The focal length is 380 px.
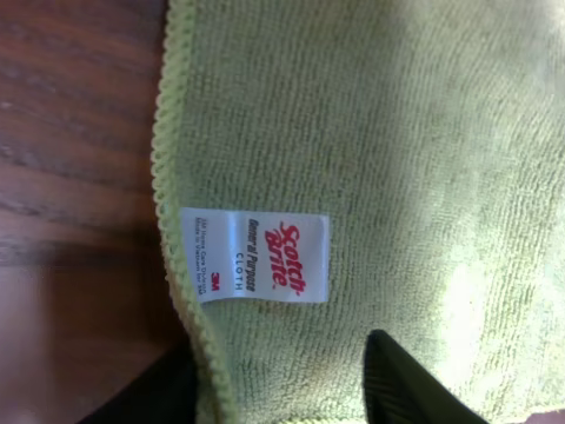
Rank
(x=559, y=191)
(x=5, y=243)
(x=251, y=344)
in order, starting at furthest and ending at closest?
1. (x=559, y=191)
2. (x=251, y=344)
3. (x=5, y=243)

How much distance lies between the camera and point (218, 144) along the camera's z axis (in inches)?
3.45

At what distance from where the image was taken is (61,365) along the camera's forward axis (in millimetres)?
85

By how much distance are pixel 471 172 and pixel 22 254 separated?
0.120 metres

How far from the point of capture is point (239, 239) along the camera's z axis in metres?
0.091

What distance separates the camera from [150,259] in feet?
0.289

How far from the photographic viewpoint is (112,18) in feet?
0.256

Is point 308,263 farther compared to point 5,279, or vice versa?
point 308,263

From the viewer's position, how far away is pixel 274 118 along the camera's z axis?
9.1 cm

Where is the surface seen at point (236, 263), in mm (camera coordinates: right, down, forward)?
(-11, 12, 92)

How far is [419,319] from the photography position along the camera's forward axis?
0.118 metres

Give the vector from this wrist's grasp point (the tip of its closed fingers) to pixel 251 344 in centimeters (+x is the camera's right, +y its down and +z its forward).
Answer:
(-0.7, 0.0, 0.2)

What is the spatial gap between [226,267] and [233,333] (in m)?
0.018

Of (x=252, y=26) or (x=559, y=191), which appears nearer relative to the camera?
(x=252, y=26)

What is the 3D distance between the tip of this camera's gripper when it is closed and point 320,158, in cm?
4.9

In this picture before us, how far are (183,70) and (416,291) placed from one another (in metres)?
0.089

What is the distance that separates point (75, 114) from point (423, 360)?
11.8cm

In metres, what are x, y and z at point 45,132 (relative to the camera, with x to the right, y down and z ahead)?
(-0.048, -0.016, 0.077)

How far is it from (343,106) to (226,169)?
3.4 centimetres

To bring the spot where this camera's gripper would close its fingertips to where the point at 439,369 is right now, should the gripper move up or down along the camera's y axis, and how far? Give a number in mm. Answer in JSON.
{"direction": "down", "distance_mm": 18}

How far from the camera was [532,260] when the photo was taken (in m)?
0.134

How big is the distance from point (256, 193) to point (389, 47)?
2.05 inches

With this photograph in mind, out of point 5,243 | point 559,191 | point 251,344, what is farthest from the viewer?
point 559,191

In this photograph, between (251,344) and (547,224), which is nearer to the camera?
(251,344)

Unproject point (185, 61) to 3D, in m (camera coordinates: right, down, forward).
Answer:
(-0.021, -0.033, 0.083)

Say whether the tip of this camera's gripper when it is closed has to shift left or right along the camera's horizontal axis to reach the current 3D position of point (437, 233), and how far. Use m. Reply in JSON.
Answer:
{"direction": "right", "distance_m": 0.047}

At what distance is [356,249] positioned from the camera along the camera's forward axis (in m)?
0.105
